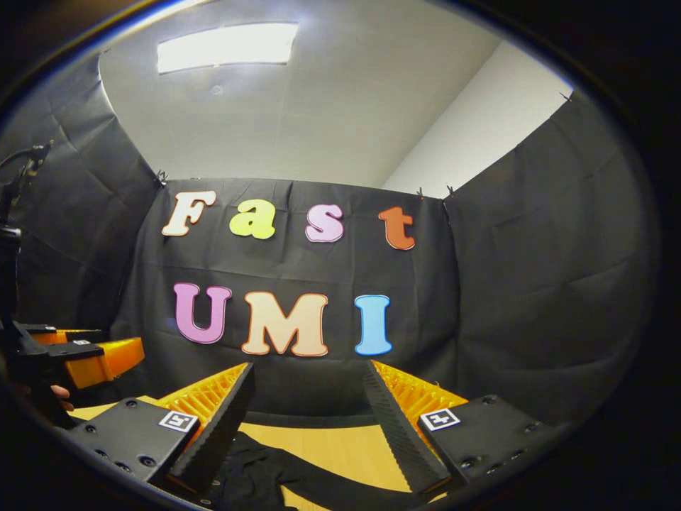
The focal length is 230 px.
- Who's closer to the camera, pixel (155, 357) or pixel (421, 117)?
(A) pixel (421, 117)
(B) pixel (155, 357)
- B
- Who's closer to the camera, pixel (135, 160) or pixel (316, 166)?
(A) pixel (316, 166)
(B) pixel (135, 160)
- B
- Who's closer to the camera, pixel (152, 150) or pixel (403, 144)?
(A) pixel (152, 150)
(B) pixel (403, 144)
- A
